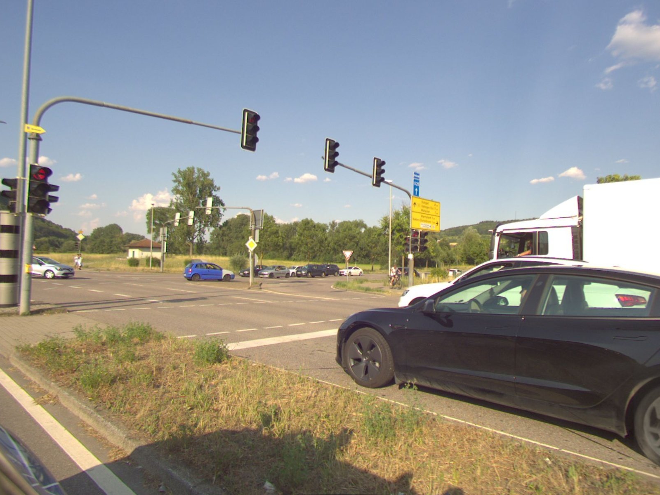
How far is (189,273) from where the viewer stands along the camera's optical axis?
31.3 metres

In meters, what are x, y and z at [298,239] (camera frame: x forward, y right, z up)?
(70.16, -5.23, 1.26)

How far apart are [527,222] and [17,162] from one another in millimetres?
13528

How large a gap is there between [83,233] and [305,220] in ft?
108

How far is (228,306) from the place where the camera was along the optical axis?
14.2 meters

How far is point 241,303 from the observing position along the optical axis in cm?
1552

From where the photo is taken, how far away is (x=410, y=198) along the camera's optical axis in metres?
21.9

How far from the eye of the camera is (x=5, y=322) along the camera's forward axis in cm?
910

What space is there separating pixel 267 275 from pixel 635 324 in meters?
40.7

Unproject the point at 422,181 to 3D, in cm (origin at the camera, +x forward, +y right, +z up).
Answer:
(2158, 489, 338)

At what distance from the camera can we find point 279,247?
61646 mm

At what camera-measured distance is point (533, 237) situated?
11.9m

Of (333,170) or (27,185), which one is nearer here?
(27,185)

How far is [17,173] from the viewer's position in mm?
11330

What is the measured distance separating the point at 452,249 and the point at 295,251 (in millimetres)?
25816

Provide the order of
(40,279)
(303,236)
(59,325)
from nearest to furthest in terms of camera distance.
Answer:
(59,325)
(40,279)
(303,236)

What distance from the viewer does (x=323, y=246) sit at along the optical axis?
69.7 meters

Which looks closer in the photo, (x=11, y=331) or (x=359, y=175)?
(x=11, y=331)

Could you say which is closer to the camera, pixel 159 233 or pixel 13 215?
pixel 13 215

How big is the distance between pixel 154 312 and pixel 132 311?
731 millimetres

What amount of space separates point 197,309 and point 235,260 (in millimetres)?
46525

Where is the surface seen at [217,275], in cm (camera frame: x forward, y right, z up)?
(3242, -879, -212)

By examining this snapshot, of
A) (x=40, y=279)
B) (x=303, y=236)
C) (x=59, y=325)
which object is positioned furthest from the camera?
(x=303, y=236)
